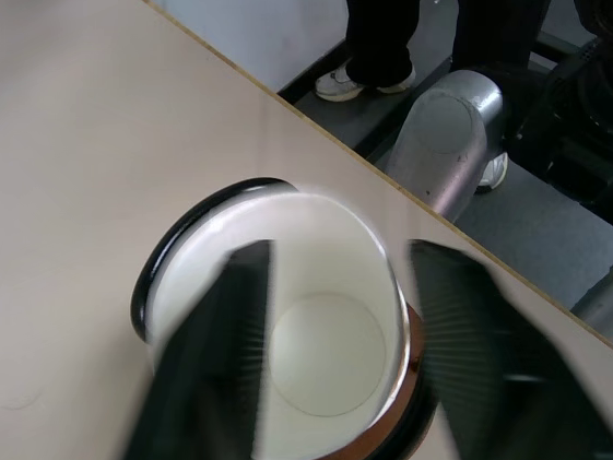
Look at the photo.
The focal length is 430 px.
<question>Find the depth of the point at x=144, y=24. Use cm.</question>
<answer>35.9 cm</answer>
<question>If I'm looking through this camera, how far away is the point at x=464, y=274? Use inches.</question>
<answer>3.3 in</answer>
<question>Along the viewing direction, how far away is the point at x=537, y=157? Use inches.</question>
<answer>15.0 in</answer>
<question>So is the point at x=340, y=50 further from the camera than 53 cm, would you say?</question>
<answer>Yes</answer>
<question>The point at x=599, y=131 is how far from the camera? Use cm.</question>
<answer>32.8 cm</answer>
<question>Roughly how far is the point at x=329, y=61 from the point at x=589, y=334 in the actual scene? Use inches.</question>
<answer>43.9 in</answer>
